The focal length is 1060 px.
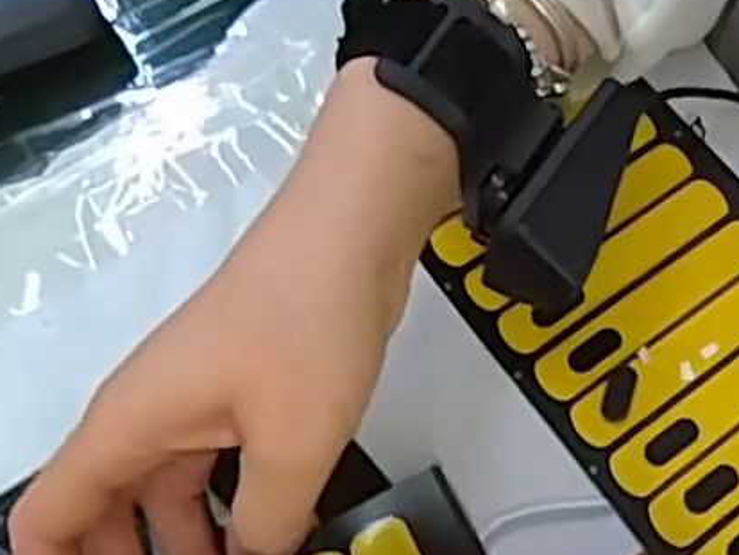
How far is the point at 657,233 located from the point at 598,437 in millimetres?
75

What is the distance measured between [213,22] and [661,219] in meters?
0.182

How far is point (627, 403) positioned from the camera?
0.329 metres

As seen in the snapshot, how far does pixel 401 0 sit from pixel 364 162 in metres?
0.046

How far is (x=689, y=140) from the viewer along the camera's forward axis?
0.366 meters

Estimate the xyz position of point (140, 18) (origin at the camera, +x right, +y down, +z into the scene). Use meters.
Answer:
(-0.082, -0.096, 0.419)

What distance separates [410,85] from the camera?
0.280 metres

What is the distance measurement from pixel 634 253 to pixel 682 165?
0.039m

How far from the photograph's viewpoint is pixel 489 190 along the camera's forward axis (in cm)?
29.7

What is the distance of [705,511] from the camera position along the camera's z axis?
310mm

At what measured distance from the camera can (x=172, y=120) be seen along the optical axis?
1.317 feet

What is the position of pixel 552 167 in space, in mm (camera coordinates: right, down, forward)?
(52, -31, 299)

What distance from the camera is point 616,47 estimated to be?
32.0 cm

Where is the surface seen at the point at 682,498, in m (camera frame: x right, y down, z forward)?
(0.095, 0.068, 0.313)

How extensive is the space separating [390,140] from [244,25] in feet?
0.500

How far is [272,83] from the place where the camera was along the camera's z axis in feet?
1.323

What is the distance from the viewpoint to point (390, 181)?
0.919 ft
